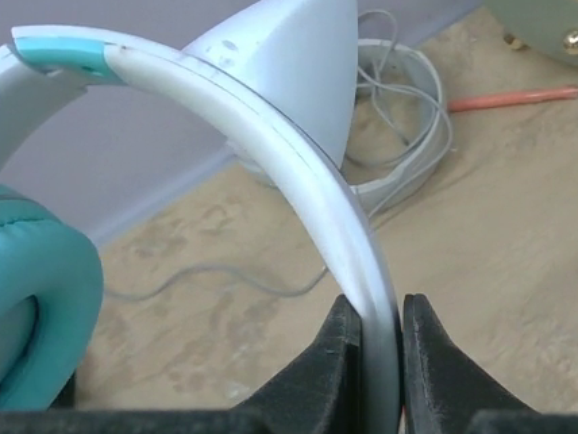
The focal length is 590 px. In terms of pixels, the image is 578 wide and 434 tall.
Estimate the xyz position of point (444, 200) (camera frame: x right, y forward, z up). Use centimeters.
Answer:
(14.4, 52.7, 1.5)

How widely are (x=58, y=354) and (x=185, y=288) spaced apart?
43.7 cm

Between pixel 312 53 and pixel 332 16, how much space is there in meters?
0.01

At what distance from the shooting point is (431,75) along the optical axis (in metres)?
0.54

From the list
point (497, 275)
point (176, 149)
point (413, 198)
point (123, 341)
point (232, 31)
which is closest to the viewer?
point (232, 31)

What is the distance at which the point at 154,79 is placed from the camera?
14.2 cm

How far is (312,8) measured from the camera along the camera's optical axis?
144 mm

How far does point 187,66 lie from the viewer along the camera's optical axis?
0.14 meters

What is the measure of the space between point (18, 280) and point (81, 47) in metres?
0.06

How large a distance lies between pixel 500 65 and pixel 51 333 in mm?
517

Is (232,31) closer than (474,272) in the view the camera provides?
Yes

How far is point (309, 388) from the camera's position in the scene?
8.6cm

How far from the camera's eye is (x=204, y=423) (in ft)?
0.12

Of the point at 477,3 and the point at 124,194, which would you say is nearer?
the point at 477,3

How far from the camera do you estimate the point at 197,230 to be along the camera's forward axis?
0.64 meters

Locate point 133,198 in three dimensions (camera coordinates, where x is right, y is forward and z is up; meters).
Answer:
(-0.169, 0.691, 0.020)

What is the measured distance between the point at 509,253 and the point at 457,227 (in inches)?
2.13

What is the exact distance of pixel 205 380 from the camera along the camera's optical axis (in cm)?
54.9

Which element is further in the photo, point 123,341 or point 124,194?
point 124,194

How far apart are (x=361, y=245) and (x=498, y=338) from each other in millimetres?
363

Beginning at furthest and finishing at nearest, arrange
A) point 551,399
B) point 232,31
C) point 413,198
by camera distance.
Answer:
point 413,198, point 551,399, point 232,31

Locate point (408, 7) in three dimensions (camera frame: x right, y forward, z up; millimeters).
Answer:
(125, 609, 218)

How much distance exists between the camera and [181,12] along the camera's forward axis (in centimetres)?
55.5
